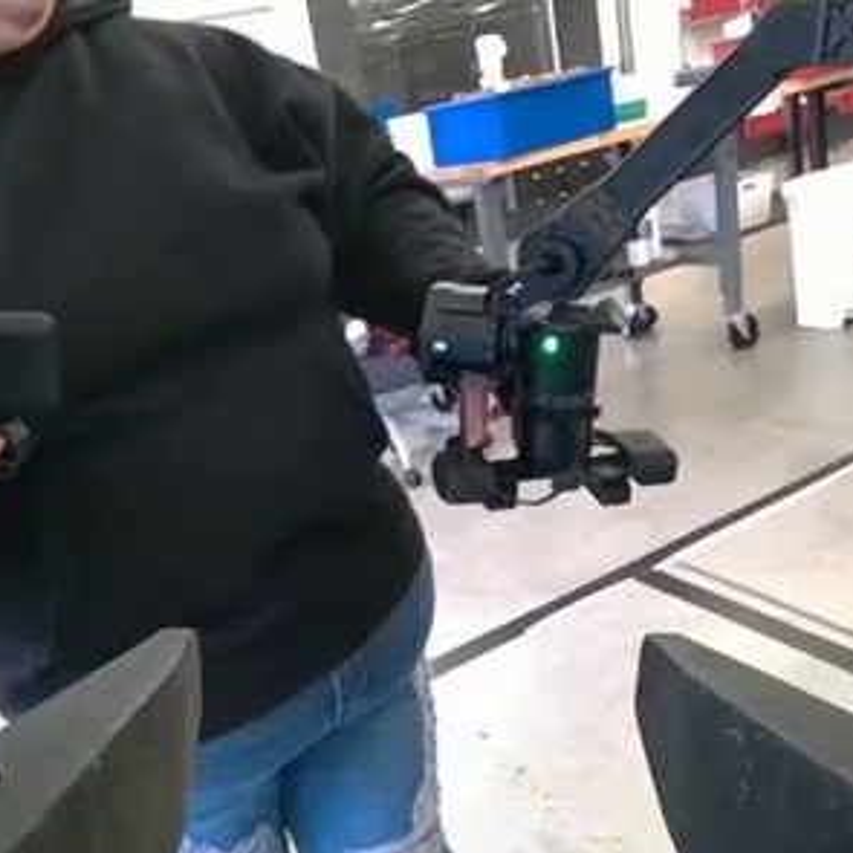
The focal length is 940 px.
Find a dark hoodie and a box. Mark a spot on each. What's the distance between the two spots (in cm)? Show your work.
Dark hoodie: at (134, 183), depth ≈ 54.4 cm
Box: at (490, 128), depth ≈ 301.7 cm
Offset in the image plane ≈ 121.1 cm
Depth offset = 301.7 - 54.4 = 247.3 cm
Total distance = sqrt(offset in the image plane^2 + depth offset^2) = sqrt(121.1^2 + 247.3^2) = 275.4 cm
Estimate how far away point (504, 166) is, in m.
3.020
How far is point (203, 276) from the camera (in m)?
0.561
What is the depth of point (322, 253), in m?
0.618
